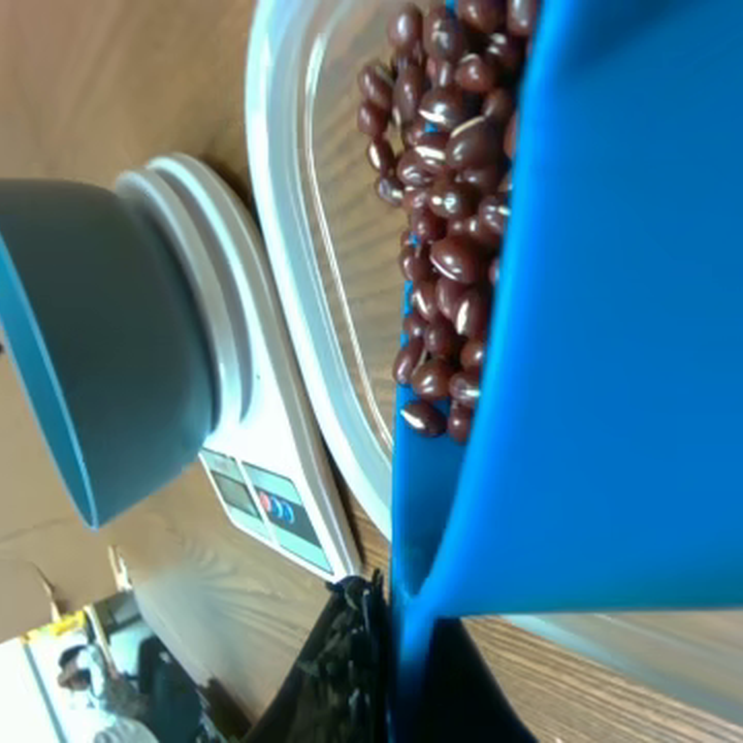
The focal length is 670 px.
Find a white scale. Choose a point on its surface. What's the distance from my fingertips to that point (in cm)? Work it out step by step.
Where the fingertips would meet: at (405, 614), depth ~ 9.5 cm
White scale: at (263, 450), depth ~ 32.9 cm
Ahead = object depth - fingertip depth = 32.9 - 9.5 = 23.4 cm
Right of the fingertips ~ -7.0 cm
Down from the fingertips ~ 0.5 cm
Total distance = sqrt(ahead**2 + right**2 + down**2) = sqrt(23.4**2 + (-7.0)**2 + 0.5**2) = 24.4 cm
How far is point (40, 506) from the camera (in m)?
1.037
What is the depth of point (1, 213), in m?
0.245
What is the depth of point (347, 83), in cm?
22.2
